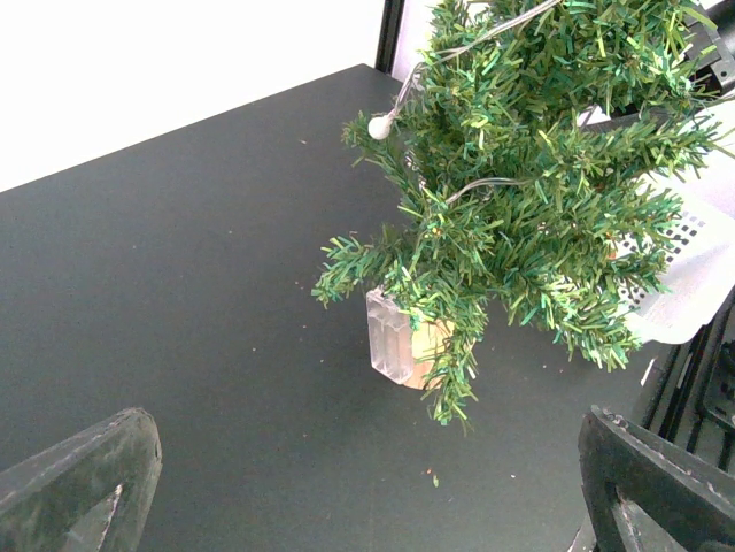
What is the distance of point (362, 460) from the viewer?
0.385 m

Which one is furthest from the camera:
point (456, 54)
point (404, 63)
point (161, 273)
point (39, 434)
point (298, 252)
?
point (404, 63)

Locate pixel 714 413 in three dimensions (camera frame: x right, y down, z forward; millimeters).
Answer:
(354, 137, 456)

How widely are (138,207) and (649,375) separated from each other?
24.53 inches

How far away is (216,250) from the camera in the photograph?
52.1 centimetres

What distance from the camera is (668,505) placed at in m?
0.068

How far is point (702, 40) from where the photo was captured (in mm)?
269

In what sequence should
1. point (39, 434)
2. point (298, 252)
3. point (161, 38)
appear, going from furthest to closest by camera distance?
point (161, 38), point (298, 252), point (39, 434)

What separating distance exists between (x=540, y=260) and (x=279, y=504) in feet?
0.885

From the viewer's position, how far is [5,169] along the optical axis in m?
0.528

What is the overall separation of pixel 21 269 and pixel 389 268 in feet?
1.376

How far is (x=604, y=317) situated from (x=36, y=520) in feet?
0.936

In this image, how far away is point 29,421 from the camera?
366 millimetres

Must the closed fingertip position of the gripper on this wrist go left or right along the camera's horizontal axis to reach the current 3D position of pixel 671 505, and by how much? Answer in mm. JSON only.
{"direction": "right", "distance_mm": 45}

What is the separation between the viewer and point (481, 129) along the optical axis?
215mm

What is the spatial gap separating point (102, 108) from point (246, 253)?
0.281 meters

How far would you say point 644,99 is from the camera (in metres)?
0.210

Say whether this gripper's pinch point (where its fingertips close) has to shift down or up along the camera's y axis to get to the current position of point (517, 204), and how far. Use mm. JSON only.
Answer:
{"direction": "up", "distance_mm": 73}

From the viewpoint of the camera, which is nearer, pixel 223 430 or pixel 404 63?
pixel 223 430

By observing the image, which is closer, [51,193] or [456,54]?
[456,54]

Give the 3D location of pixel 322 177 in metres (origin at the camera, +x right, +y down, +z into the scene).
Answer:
(-0.067, -0.144, 0.641)

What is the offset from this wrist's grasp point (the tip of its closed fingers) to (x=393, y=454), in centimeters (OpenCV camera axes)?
(2.0, 12.0, 29.6)

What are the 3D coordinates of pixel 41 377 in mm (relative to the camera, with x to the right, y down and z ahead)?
(-287, 87, 392)

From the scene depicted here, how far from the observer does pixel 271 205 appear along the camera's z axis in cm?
58.8

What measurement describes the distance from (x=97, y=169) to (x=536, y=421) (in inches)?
23.92

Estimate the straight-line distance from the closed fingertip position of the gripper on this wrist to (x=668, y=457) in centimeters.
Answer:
5.3

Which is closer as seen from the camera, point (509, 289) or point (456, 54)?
point (456, 54)
